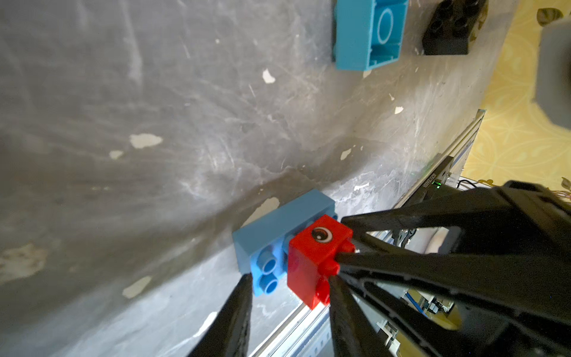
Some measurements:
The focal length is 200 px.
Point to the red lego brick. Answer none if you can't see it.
<315, 262>
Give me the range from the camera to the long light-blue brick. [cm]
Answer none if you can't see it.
11
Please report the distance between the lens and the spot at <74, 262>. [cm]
7
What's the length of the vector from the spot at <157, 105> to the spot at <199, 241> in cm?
6
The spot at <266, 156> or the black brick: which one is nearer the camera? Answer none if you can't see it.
spot at <266, 156>
